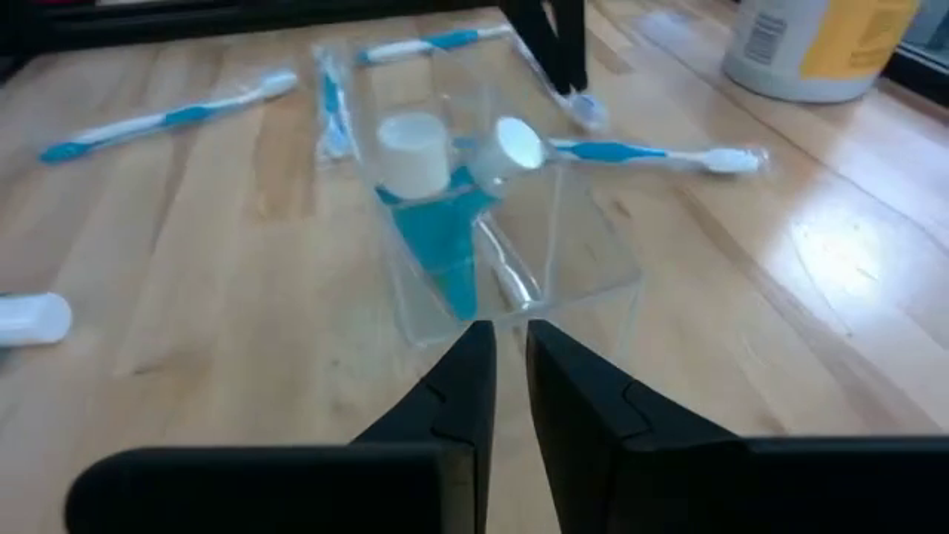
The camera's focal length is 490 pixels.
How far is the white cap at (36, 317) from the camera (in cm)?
21.4
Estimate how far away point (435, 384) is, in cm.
7.3
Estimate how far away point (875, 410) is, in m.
0.185
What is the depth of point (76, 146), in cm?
33.2
